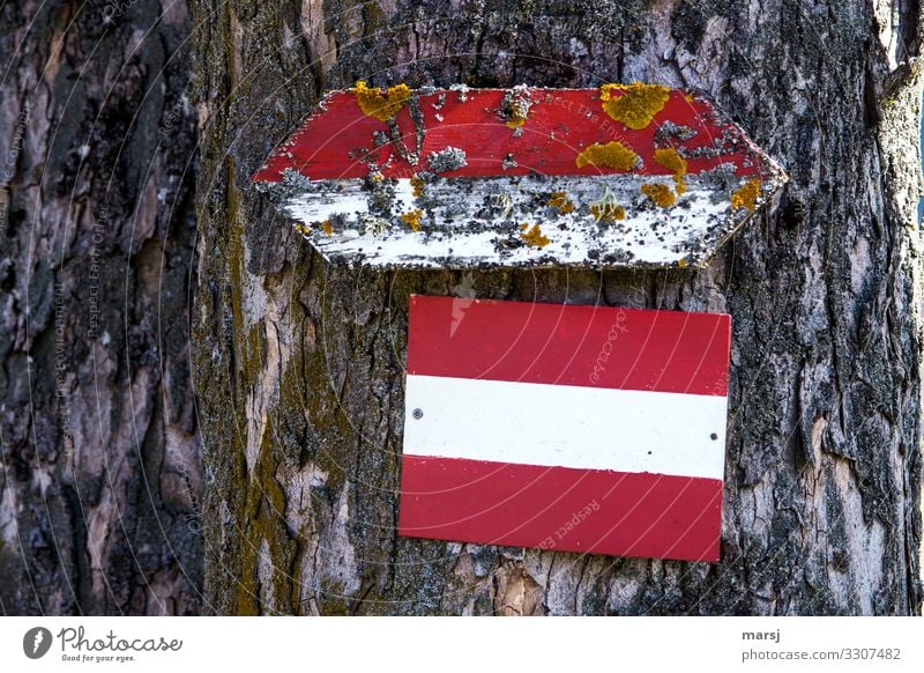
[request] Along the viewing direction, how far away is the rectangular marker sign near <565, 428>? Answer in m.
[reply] About 0.645m from the camera.
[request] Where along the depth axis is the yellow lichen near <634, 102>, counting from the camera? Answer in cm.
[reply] 61.1cm, roughly.
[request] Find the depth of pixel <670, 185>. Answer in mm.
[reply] Pixel <670, 185> sits about 609mm away.
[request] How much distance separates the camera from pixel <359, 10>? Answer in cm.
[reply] The depth is 64.0cm.
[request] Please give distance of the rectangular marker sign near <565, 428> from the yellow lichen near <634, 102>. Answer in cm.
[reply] Close to 15.7cm.
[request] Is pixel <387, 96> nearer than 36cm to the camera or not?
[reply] no
